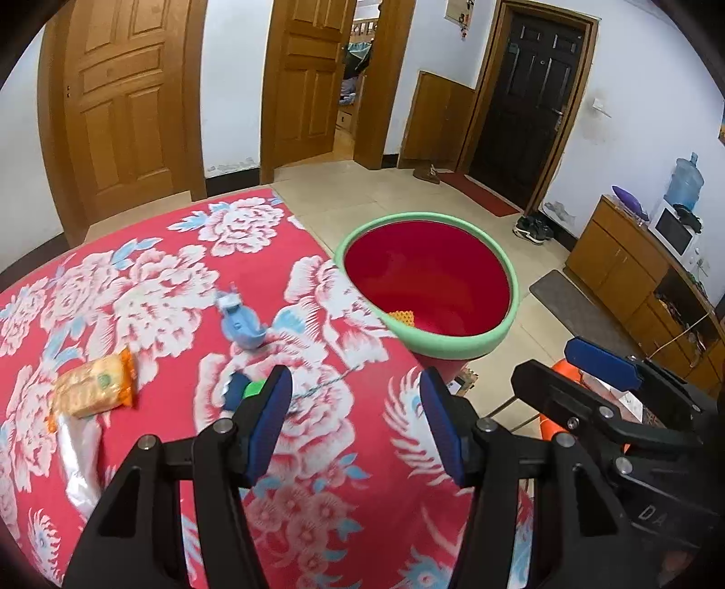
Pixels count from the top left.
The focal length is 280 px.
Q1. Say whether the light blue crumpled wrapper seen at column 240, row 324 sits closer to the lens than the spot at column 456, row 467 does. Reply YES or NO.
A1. NO

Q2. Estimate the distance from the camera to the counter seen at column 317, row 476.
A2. 0.14 m

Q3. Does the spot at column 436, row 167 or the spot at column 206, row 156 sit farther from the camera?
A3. the spot at column 436, row 167

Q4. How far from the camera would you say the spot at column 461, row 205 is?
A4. 1.83 m

